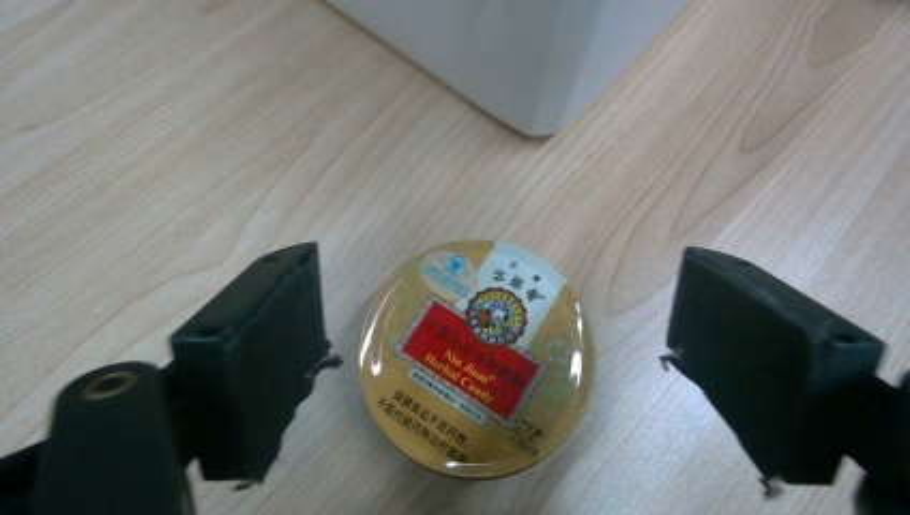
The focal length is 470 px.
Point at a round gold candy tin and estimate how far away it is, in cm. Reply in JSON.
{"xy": [477, 357], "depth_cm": 13.6}
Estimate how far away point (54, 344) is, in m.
0.16
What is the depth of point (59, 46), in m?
0.21
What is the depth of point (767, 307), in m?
0.07
